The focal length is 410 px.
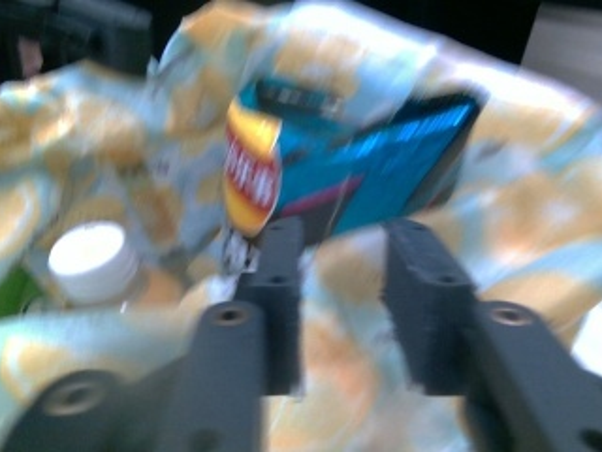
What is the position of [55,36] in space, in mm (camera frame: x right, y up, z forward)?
(-106, 82, 177)

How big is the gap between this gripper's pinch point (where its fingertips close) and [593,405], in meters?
0.071

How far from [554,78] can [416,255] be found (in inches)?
65.79

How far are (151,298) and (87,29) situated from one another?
0.119 m

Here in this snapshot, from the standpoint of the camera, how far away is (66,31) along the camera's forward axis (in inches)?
6.85

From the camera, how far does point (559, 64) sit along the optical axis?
54.39 inches

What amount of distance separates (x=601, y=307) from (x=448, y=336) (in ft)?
1.070

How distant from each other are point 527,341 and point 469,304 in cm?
1.4

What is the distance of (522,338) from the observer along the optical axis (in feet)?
0.198

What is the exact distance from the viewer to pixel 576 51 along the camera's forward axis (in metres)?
1.318

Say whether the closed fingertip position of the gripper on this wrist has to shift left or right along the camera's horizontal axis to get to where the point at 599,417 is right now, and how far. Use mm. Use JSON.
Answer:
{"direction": "right", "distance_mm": 23}

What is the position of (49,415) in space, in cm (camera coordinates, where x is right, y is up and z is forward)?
(-3.2, -2.4, 5.2)

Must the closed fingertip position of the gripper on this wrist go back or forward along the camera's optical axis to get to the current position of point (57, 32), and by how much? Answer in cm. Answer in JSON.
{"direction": "forward", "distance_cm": 6.3}

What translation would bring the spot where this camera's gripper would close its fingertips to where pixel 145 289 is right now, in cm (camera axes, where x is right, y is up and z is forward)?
(-8.1, -2.2, 7.5)

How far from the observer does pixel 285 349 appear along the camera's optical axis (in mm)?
79

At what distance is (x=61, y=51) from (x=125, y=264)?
0.330ft

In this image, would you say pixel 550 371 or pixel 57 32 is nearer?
pixel 550 371

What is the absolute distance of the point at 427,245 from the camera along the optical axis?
9.1cm

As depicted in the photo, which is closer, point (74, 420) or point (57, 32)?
point (74, 420)

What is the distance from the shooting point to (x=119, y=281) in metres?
0.171

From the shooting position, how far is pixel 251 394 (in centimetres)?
5.0

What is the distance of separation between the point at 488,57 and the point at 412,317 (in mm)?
1371

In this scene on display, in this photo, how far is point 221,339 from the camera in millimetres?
61

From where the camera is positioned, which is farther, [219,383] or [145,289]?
[145,289]

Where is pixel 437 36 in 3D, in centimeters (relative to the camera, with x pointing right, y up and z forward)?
(45.3, 62.8, 134.2)
